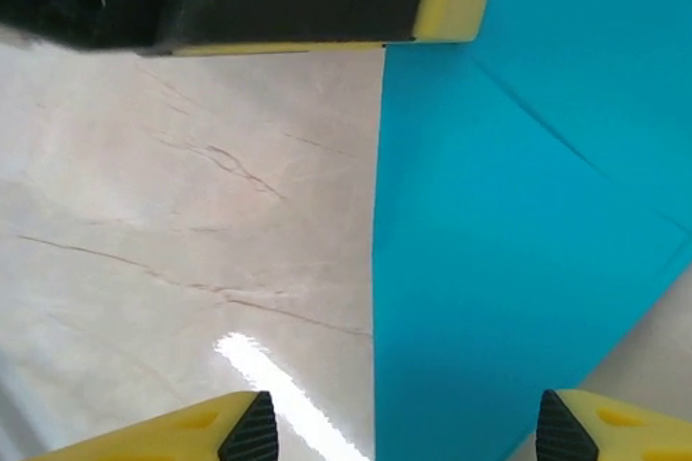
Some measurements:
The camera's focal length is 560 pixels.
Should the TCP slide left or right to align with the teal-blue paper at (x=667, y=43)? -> right
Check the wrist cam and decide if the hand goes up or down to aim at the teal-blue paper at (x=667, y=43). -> up
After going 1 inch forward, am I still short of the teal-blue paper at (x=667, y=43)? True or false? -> true
